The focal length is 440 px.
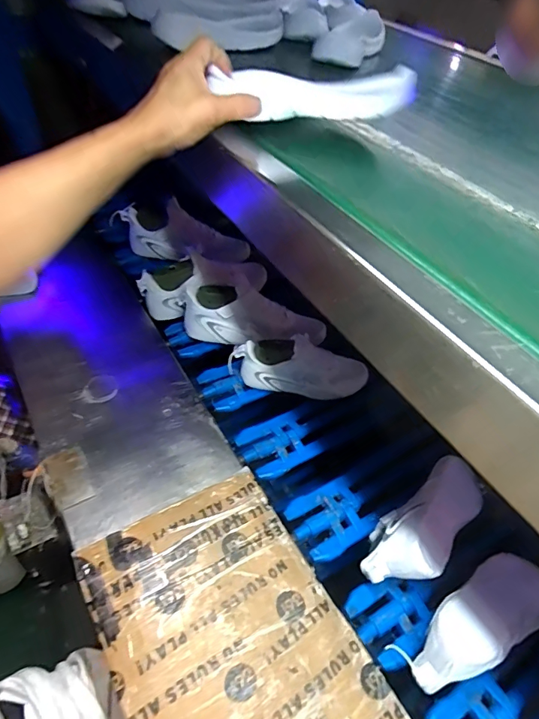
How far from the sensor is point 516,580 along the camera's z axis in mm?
544

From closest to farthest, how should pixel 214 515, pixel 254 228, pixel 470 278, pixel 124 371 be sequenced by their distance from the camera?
pixel 470 278 → pixel 214 515 → pixel 124 371 → pixel 254 228

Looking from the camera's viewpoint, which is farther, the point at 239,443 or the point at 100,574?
the point at 239,443

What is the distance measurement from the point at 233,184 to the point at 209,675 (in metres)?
0.863

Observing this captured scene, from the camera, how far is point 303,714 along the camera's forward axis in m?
0.452

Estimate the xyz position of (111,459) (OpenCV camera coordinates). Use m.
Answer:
(-0.225, 0.143, 0.634)

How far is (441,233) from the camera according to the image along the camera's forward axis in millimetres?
406

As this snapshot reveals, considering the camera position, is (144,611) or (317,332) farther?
(317,332)

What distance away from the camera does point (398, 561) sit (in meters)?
0.530

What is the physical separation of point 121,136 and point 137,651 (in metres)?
0.525

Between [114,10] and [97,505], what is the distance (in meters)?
0.888

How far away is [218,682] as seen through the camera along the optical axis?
18.26 inches

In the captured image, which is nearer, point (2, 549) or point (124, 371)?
point (2, 549)

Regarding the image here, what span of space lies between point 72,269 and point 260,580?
31.25 inches

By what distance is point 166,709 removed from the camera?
1.462ft

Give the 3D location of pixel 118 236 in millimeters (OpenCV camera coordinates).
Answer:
(-347, -284, 1023)

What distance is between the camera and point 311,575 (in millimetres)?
544

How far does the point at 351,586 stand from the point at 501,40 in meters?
1.399

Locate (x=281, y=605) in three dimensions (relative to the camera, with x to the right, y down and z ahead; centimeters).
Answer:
(1.4, 28.6, 51.7)

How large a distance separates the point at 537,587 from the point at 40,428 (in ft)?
2.328

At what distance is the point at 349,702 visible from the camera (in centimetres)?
46.2

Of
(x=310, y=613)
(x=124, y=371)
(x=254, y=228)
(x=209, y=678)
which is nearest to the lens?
(x=209, y=678)

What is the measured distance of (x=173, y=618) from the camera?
49.9 cm
